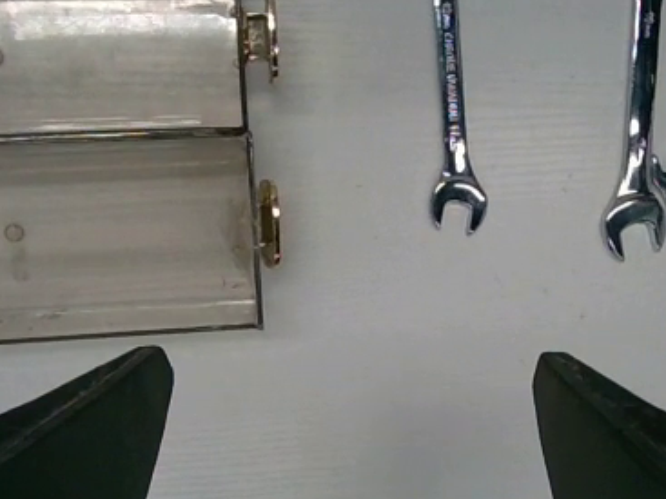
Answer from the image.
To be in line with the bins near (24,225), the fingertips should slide 15.7 centimetres left.
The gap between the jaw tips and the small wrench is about 23.3 centimetres.
